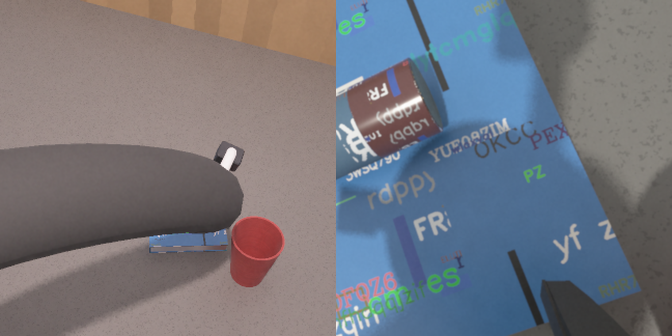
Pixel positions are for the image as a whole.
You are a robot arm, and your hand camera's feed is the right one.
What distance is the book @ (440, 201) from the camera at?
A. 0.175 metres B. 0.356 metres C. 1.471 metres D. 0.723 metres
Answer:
A
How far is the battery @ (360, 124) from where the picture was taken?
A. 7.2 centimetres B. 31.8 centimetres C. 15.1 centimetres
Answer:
C
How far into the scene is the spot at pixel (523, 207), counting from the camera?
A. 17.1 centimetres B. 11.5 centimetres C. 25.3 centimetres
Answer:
A
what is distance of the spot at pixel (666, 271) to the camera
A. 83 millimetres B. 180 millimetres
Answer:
B
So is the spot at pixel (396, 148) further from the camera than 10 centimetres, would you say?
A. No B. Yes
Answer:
B
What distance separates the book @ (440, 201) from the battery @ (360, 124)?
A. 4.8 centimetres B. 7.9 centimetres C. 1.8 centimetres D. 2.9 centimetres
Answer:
A
